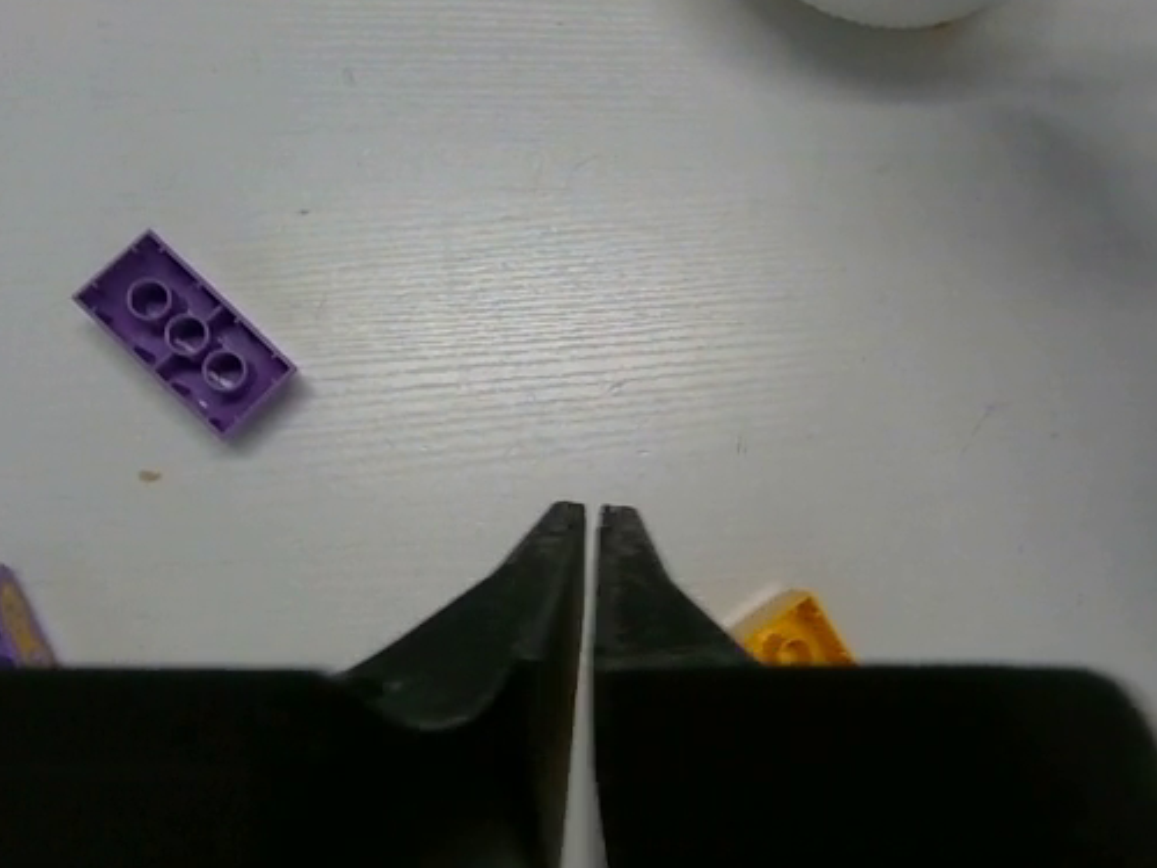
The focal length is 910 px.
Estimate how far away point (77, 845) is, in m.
0.030
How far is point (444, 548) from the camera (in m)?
0.307
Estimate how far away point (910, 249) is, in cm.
34.8
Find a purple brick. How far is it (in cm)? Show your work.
Location: (165, 316)
Edges: (112, 263), (263, 407)
Apparent span = √((263 - 112)² + (407 - 263)²) = 209 px
Actual span ≈ 6.5 cm
Depth = focal length × actual span / apparent span = 910 × 6.5 / 209 = 28.3 cm
